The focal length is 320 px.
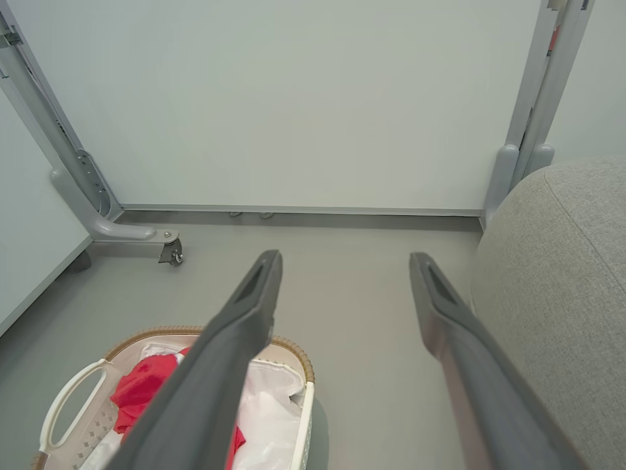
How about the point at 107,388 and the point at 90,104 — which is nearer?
the point at 107,388

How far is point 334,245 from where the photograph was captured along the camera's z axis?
2.563ft

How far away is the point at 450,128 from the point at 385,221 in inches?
11.58

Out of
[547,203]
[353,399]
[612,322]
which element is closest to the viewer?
[612,322]

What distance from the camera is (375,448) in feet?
1.463

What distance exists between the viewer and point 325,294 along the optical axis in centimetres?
67.0

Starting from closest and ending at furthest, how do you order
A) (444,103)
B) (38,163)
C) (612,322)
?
(612,322) < (444,103) < (38,163)

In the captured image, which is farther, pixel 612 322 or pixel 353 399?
pixel 353 399

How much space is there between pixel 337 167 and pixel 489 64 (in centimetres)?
33.9

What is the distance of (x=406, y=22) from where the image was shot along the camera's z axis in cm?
51.2

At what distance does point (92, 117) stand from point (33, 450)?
2.106 ft

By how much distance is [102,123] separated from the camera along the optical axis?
732 mm

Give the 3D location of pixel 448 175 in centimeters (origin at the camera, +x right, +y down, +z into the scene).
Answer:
(29.2, -12.8, 66.9)

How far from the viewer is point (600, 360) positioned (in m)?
0.216

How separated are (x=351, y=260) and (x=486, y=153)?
14.32 inches

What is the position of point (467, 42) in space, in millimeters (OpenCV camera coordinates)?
(259, -323, 512)

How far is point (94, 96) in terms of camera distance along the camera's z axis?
69.2 cm

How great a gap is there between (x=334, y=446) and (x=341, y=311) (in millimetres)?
236

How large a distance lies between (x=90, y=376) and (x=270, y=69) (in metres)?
0.645

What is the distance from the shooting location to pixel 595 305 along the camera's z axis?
0.776ft

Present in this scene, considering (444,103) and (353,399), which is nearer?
(353,399)

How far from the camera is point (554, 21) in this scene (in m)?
0.470

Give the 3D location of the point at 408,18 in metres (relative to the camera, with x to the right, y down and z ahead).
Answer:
(0.157, -0.355, 0.507)
